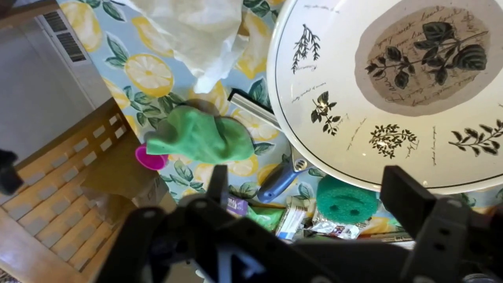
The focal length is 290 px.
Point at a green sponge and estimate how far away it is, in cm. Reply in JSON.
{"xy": [345, 198], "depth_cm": 46.8}
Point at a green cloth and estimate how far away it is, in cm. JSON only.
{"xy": [202, 135], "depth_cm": 46.7}
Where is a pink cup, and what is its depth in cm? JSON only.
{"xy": [151, 158], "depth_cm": 54.3}
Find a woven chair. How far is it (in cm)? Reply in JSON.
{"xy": [63, 212], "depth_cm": 77.6}
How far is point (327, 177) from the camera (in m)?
0.491
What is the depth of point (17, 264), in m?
0.703
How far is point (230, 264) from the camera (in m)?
0.098
